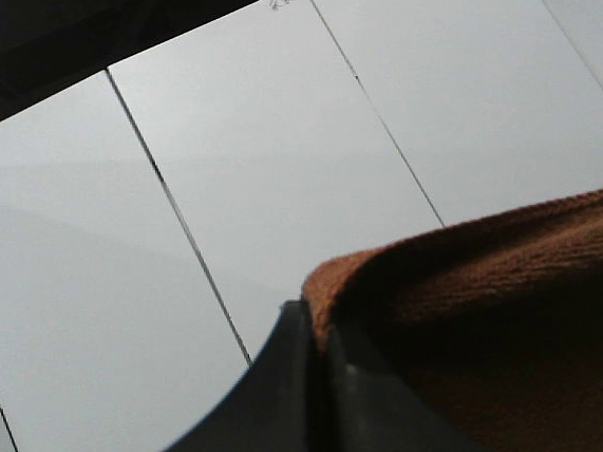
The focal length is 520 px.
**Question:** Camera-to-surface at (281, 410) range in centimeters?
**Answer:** The camera is 7.6cm from the surface at (281, 410).

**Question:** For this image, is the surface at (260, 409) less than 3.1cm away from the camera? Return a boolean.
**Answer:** false

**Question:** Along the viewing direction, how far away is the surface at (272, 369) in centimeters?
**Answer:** 8.8cm from the camera.

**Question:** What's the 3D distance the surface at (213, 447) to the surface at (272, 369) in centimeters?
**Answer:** About 2.2cm, straight-line.

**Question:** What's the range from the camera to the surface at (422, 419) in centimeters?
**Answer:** The camera is 7.4cm from the surface at (422, 419).

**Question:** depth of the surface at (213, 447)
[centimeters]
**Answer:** The camera is 6.7cm from the surface at (213, 447).

